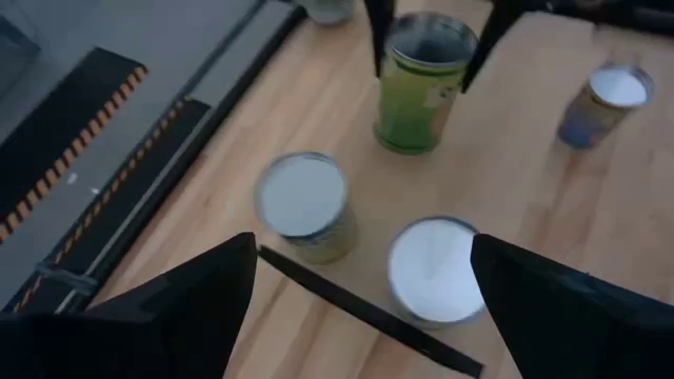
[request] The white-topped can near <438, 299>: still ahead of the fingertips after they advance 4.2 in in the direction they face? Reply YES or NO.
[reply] NO
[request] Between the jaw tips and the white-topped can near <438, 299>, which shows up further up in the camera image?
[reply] The jaw tips are further up in the camera image.
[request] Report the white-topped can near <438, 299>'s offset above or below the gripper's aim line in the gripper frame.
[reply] Move the gripper 7.6 cm down.
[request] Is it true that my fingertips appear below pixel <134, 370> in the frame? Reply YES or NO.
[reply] NO.
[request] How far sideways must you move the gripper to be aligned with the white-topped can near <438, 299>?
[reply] It comes to 5.0 cm to the right.
